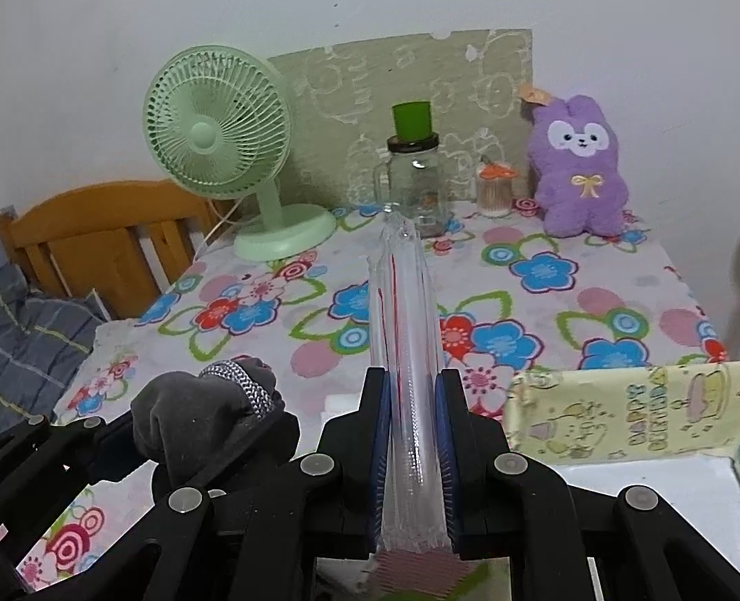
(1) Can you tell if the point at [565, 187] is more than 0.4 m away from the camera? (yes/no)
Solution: Yes.
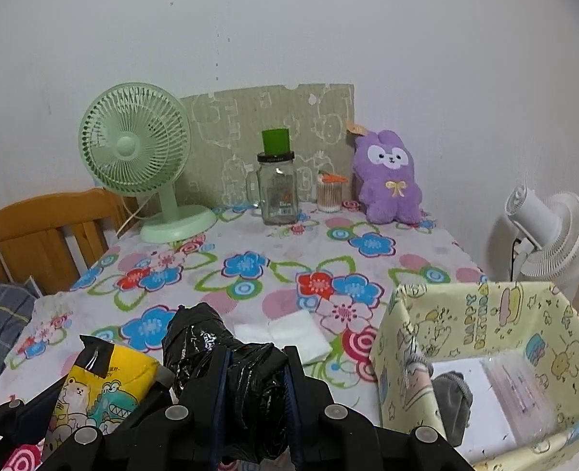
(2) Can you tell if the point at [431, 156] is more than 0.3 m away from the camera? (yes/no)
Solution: Yes.
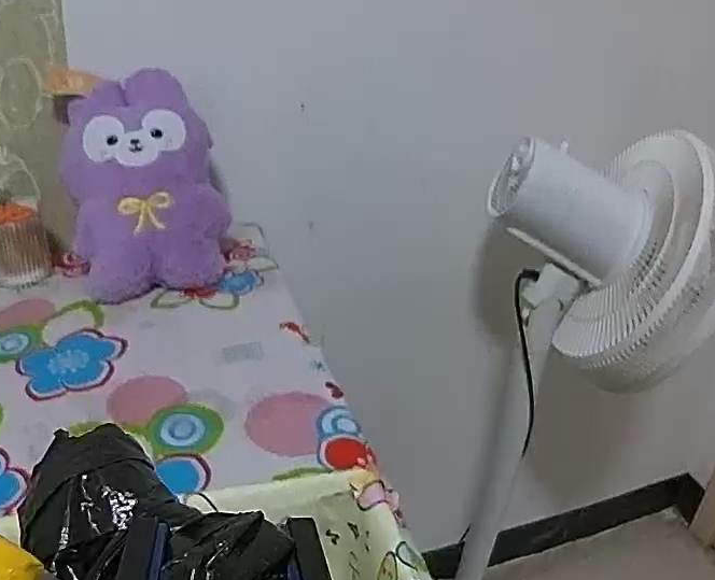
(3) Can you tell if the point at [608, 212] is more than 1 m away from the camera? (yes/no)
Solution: No.
